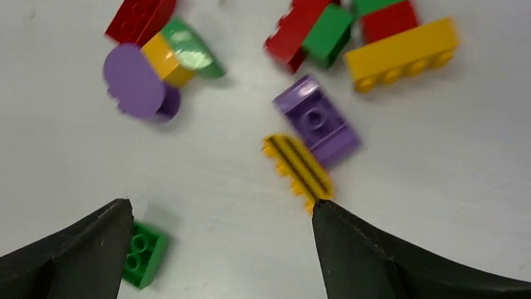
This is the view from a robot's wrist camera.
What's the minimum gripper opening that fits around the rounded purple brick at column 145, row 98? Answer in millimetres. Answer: 38 millimetres
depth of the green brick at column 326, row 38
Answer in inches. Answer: 9.6 inches
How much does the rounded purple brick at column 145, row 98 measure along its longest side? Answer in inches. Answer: 2.6 inches
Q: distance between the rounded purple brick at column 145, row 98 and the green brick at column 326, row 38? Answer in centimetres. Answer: 13.3 centimetres
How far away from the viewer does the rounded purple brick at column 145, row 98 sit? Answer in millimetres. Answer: 279 millimetres
